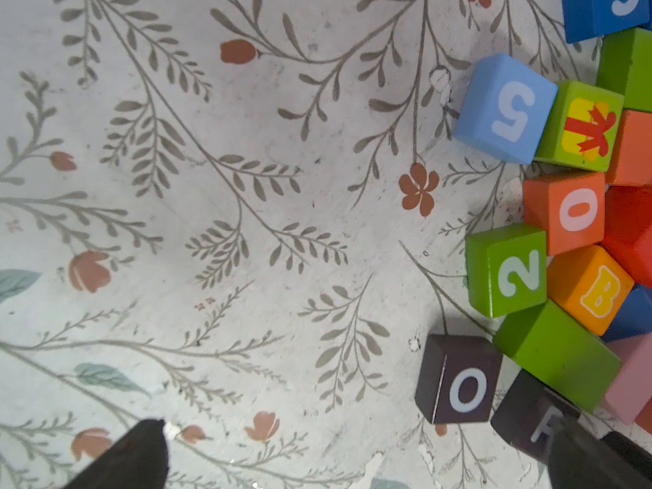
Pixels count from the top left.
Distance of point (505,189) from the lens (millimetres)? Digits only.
162

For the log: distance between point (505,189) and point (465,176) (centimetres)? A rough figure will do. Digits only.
2

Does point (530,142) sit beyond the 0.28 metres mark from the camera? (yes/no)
No.

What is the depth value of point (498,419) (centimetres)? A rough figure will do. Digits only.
18

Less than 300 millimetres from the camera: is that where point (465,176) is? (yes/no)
Yes.

